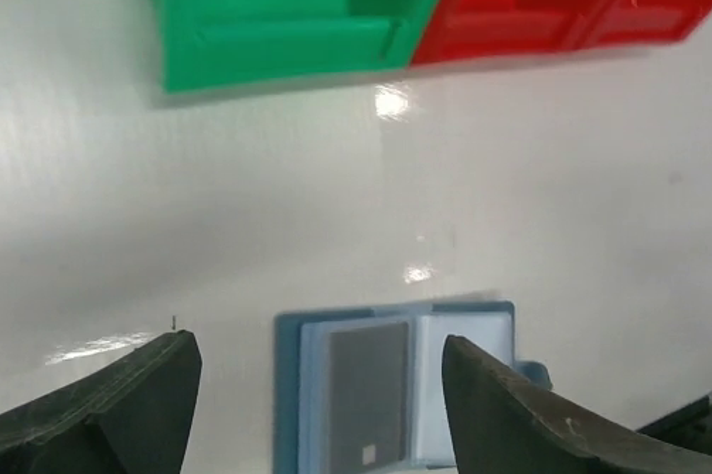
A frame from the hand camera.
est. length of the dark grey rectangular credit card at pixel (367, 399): 0.086 m
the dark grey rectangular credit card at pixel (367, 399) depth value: 0.314 m
